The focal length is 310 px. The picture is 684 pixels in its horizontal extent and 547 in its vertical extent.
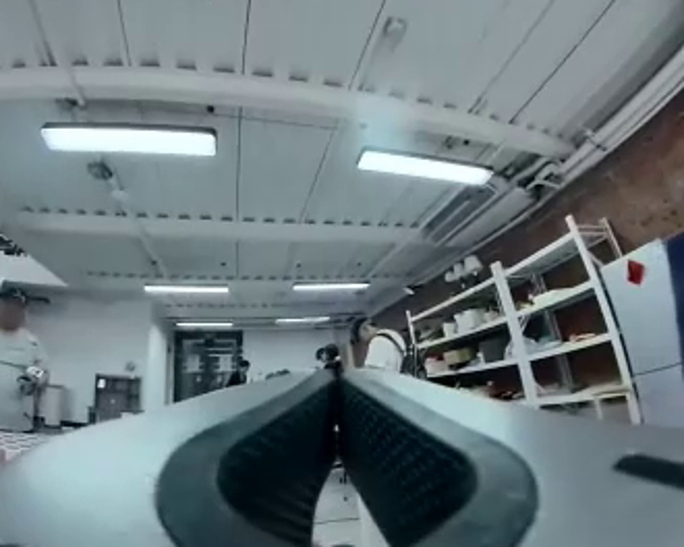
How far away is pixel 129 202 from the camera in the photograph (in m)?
2.822

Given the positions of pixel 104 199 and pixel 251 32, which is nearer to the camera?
pixel 251 32

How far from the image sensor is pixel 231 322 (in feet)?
17.483

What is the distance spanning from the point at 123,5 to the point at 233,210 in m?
2.303

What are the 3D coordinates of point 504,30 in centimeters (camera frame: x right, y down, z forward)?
(108.2, -152.3, 150.1)

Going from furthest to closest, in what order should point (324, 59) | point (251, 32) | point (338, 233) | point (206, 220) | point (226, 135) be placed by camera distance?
1. point (338, 233)
2. point (206, 220)
3. point (226, 135)
4. point (324, 59)
5. point (251, 32)

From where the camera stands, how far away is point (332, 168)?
276.0 centimetres

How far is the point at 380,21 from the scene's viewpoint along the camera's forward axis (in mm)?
1439

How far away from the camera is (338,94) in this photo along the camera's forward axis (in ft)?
6.072

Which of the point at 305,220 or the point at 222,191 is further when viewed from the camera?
the point at 305,220

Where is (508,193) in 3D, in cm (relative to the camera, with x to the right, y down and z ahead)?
(175.6, -78.6, 297.5)

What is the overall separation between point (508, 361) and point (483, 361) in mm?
436

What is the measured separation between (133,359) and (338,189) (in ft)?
14.938

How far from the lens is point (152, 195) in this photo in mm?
2805

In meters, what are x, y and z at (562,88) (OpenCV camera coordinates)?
(1.860, -1.454, 1.979)

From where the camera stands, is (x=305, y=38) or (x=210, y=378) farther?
(x=210, y=378)

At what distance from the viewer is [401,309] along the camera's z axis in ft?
20.112

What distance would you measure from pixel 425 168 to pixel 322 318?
398.8 centimetres

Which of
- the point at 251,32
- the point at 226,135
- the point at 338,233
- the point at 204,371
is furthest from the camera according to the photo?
the point at 204,371

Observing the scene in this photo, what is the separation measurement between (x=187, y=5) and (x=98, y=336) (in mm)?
5497

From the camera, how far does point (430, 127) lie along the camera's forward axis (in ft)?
6.918

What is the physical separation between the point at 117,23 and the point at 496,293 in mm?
4228

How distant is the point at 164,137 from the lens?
5.348ft
